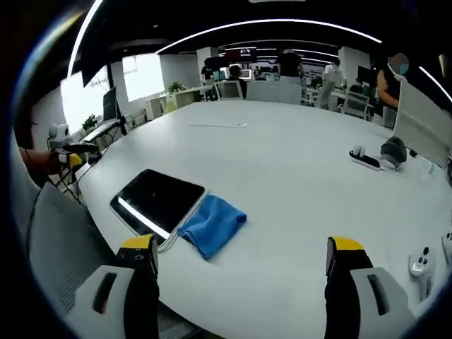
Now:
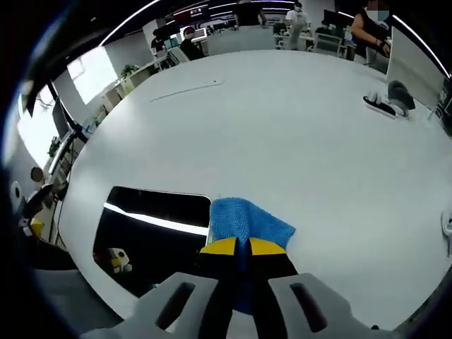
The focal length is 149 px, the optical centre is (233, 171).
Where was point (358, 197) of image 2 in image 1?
[303, 215]
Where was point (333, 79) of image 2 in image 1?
[335, 137]
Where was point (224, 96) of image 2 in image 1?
[241, 137]
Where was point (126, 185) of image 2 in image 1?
[155, 170]
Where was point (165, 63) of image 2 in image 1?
[210, 92]
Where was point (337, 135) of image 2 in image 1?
[307, 176]
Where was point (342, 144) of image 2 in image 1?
[308, 182]
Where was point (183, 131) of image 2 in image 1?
[204, 152]
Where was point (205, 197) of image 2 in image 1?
[203, 187]
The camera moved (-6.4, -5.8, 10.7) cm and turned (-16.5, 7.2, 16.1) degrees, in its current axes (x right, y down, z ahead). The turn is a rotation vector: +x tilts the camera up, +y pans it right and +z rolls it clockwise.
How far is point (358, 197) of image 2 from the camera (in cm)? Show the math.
Match in image 1: (303, 215)
Lens distortion: too large to triangulate
Depth ~ 13.8 cm
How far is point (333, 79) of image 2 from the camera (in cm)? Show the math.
Match in image 1: (335, 137)
Lens distortion: too large to triangulate
Depth ~ 34.8 cm
